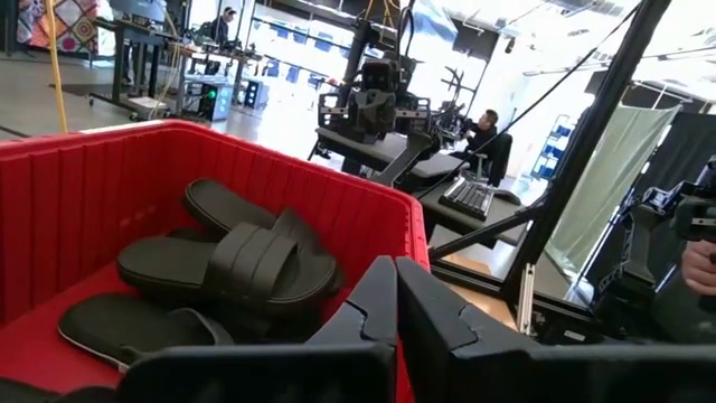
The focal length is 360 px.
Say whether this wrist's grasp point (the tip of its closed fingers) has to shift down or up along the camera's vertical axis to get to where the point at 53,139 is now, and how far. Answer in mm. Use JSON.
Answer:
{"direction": "up", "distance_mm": 88}

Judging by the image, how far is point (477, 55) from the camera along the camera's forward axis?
16.419ft

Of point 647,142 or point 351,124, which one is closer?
point 351,124

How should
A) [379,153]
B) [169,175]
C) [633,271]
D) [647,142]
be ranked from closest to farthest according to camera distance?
[169,175]
[633,271]
[379,153]
[647,142]

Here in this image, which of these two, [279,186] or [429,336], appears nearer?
[429,336]

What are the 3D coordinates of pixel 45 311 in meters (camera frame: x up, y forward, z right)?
(-0.122, 0.412, -0.363)

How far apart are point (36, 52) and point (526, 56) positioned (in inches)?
247.19

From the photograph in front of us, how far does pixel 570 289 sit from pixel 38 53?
6621mm

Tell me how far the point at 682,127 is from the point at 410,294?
13.117 ft

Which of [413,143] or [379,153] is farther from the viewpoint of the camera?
[379,153]

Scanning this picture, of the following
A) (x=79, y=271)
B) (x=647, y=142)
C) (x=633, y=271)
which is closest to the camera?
(x=79, y=271)

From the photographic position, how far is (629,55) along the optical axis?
0.65 m

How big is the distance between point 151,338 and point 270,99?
16.757ft

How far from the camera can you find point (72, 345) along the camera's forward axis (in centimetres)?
38.6

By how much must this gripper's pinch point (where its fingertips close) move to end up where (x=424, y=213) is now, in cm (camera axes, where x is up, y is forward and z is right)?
(-0.6, 101.6, 18.7)

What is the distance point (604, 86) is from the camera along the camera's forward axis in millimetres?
676

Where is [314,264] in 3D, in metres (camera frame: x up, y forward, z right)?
(-0.083, 0.503, -0.064)

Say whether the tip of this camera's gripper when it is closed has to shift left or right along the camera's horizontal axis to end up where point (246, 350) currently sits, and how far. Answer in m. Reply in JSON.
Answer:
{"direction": "left", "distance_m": 0.021}

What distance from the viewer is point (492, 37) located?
16.127 ft

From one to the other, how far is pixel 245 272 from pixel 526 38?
5452 mm

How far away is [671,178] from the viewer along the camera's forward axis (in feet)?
9.50

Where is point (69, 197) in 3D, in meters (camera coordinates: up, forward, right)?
(0.009, 0.410, -0.332)

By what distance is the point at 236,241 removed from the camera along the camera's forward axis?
0.45 m

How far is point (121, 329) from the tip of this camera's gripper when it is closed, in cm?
42.4

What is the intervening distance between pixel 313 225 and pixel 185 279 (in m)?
0.23

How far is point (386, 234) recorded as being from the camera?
1.930 ft

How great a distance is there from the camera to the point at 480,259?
0.99 meters
